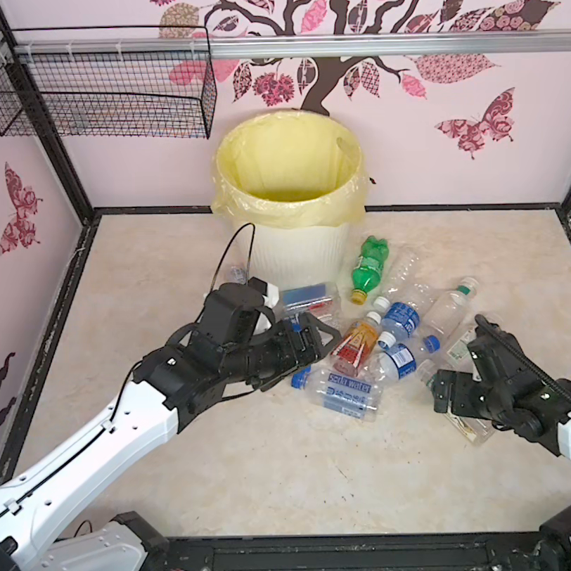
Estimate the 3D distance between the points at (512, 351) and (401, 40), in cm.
61.4
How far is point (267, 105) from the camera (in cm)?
107.2
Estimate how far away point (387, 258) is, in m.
1.105
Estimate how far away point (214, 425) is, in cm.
90.6
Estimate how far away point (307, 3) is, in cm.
90.9
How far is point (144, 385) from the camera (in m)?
0.531
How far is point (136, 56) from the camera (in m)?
0.930
